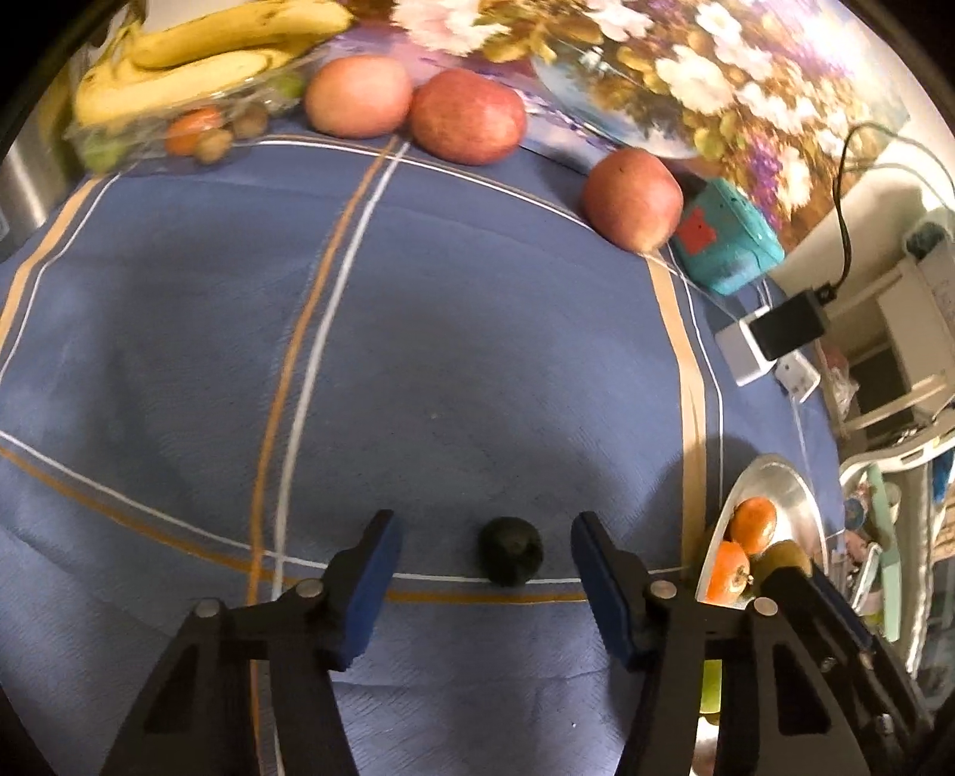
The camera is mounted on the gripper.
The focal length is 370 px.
[request] Does the dark fruit measure less than 4 cm from side to side?
A. No B. Yes
[reply] B
[request] Estimate depth: the dark fruit.
A. 6 cm B. 12 cm C. 3 cm
[reply] B
[request] Camera-to-blue tablecloth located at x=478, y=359 range?
A. 10 cm B. 16 cm
[reply] B
